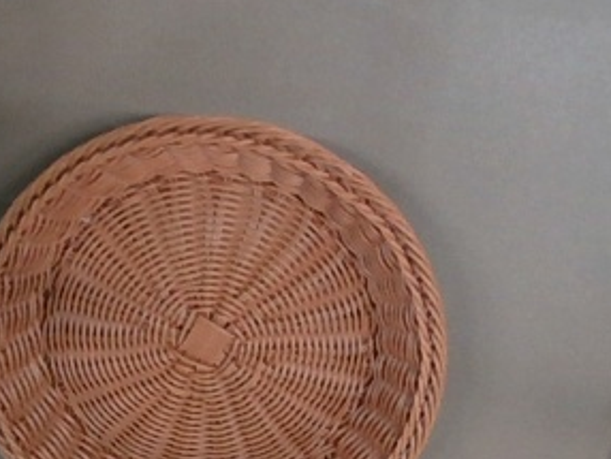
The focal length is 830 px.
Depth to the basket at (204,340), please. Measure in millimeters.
Around 541 mm.
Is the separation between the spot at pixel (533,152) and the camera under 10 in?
no
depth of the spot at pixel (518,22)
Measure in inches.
The depth is 20.5 in.
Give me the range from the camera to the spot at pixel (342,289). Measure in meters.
Close to 0.535 m.
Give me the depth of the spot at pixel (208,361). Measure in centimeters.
It's 54.4 cm away.
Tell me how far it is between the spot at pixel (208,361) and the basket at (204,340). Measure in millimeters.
Around 15 mm, point to point.
